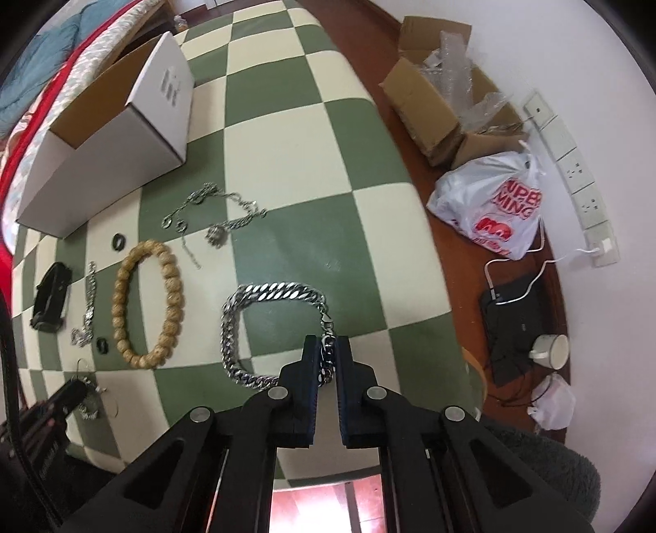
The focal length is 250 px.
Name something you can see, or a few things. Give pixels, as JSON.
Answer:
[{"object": "chunky silver chain", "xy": [245, 328]}]

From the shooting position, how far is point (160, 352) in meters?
0.125

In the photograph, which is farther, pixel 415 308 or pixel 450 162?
pixel 450 162

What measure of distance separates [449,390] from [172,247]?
189 mm

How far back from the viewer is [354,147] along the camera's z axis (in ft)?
0.474

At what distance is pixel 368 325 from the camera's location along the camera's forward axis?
0.424 ft

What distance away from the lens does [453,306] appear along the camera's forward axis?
1.802ft

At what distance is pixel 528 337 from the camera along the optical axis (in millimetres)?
509

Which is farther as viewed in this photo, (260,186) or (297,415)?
(260,186)

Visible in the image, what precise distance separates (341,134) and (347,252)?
8.1 centimetres

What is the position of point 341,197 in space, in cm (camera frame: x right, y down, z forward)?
(0.9, -4.7, 14.0)

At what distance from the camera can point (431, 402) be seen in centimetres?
12.2

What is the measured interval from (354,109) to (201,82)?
15.4 cm

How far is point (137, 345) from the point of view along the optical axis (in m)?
0.132

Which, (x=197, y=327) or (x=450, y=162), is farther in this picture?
(x=450, y=162)

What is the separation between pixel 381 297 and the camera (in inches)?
5.17

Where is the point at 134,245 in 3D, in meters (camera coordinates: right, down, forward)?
(-0.137, -0.024, 0.142)

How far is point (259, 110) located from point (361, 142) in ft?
0.270
